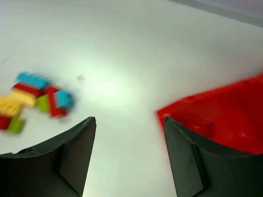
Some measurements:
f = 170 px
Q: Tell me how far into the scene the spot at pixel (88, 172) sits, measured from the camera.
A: Around 31.6 centimetres
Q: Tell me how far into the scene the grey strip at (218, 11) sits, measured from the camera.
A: Around 38.4 centimetres
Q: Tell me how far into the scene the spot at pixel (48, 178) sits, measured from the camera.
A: Around 6.7 centimetres
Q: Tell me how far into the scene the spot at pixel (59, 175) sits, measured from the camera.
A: Around 7.7 centimetres
